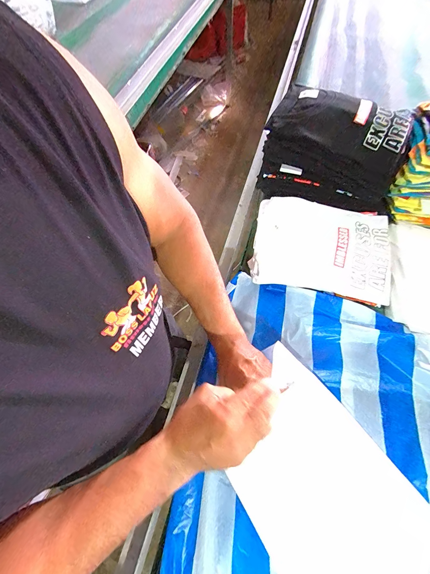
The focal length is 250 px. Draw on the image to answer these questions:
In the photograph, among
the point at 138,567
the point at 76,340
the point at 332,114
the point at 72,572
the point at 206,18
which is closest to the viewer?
the point at 76,340

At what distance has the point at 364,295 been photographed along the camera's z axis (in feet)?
1.660

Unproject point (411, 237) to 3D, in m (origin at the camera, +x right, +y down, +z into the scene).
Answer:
(0.468, -0.118, 0.586)

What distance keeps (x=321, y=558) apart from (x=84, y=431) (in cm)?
38.3

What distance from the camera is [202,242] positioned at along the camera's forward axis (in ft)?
1.322

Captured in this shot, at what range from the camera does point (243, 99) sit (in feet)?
7.006

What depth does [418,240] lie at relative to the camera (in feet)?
1.952

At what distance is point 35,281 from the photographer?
15.8 centimetres

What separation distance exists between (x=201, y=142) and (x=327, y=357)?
2091mm

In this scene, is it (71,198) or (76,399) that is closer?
(71,198)

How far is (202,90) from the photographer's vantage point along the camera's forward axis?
226.3cm

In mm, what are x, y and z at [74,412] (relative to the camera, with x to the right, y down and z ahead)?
(-117, 104, 205)

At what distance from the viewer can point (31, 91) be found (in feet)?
0.513

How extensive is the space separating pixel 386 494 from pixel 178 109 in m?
2.589

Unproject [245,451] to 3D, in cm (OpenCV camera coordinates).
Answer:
(3.4, 18.2, 27.4)

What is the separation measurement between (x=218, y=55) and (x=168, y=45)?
4.756 ft

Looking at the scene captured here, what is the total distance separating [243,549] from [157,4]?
2.057 m

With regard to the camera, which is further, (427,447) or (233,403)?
(427,447)

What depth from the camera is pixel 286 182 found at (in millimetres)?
589

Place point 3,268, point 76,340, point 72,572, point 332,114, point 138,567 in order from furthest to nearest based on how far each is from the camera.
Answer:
point 332,114
point 138,567
point 72,572
point 76,340
point 3,268

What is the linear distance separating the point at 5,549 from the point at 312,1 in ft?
6.044

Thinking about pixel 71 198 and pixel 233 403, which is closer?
pixel 71 198

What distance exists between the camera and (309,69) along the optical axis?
1014 mm
